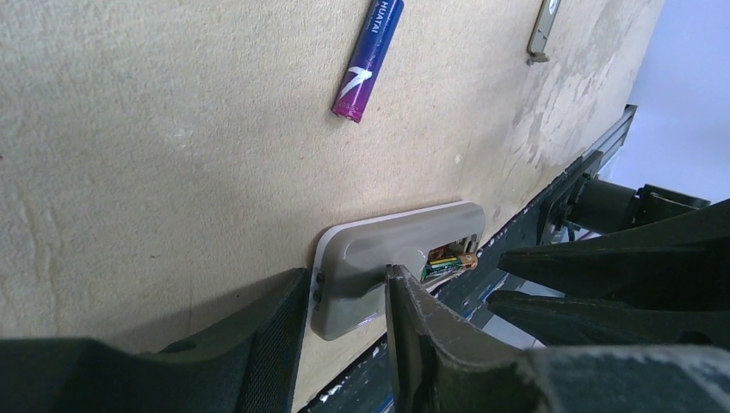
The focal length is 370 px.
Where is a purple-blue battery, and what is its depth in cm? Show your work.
Position in the image: (368, 60)
Opposite edges: (353, 51), (382, 62)
Apparent size = √((382 - 353)² + (62 - 51)²) = 31 px
True size ≈ 1.0 cm
Distance = focal length × true size / apparent size = 370 × 1.0 / 31 = 11.9 cm
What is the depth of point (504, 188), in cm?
29.3
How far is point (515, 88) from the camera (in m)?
0.239
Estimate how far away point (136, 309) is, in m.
0.102
